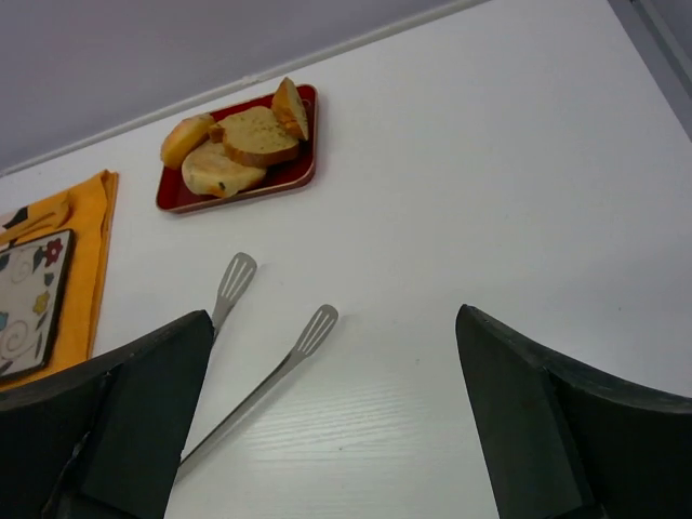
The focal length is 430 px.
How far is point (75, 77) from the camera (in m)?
0.66
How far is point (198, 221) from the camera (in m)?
0.57
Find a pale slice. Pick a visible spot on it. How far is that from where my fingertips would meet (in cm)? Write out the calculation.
Where the fingertips would meet: pixel (333, 318), depth ≈ 14.9 cm
Pale slice: pixel (210, 173), depth ≈ 51.5 cm
Ahead = object depth - fingertip depth = 51.5 - 14.9 = 36.6 cm
Right of the fingertips ≈ -16.2 cm
Down from the fingertips ≈ -12.7 cm
Straight-line distance = √(ahead² + right² + down²) = √(36.6² + (-16.2)² + (-12.7)²) = 42.0 cm
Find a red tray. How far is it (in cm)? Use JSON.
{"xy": [289, 175], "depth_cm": 53.5}
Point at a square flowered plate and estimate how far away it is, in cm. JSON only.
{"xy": [35, 267], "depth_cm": 62.1}
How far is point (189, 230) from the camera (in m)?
0.56
